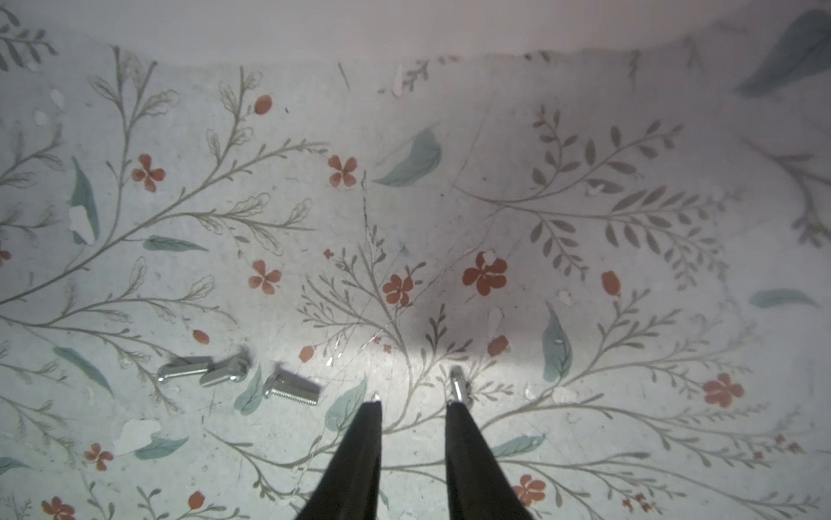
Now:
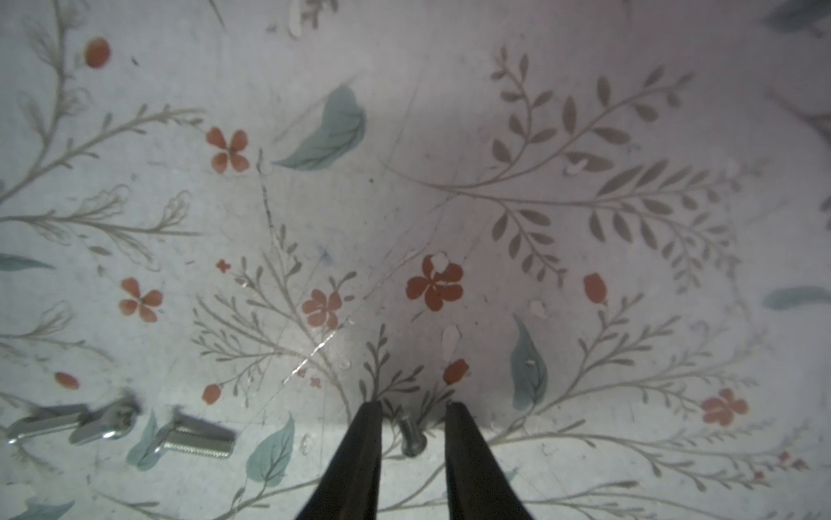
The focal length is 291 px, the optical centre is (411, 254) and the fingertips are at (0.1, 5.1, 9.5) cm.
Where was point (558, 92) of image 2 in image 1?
[582, 136]
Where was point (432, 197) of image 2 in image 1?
[486, 208]
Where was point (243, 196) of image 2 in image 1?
[349, 204]
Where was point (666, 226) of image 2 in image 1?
[666, 236]
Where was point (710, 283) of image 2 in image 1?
[705, 283]
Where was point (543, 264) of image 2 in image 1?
[569, 262]
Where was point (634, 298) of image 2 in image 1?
[642, 292]
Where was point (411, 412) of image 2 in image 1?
[460, 377]
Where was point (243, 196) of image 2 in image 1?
[349, 203]
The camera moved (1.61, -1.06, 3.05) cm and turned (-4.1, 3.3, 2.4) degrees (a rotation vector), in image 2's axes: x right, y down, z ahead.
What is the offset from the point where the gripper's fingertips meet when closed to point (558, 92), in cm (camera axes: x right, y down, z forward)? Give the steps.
Match in image 1: (582, 136)
Lens distortion: small, but non-square pixels can throw off triangulation
Estimated depth ~ 7.7 cm
Right of the camera ~ 3.9 cm
Down from the camera ~ -4.0 cm
From the fingertips = (right, down, depth) - fingertips = (3.9, -4.0, 7.7) - (0.1, 5.1, 9.5) = (3.8, -9.1, -1.8) cm
Between the fingers? no
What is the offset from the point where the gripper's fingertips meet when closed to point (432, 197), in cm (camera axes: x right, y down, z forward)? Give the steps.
Match in image 1: (486, 208)
Lens distortion: small
Corrected for the turn = (486, 208) rotated by (4.1, -3.3, -2.4) degrees = (467, 184)
Disparity in x = 467 - 432 = 35 px
Pixels from centre = 467 - 411 = 56 px
Depth = (focal length * move right - pixels from centre * move ahead) / disparity = (291 * 1.61 - 56 * 3.05) / 35 = (468.51 - 170.8) / 35 = 297.71 / 35 = 8.5 cm
Right of the camera ~ 0.6 cm
Down from the camera ~ -1.5 cm
From the fingertips = (right, down, depth) - fingertips = (0.6, -1.5, 8.5) - (0.1, 5.1, 9.5) = (0.5, -6.6, -1.0) cm
Between the fingers? no
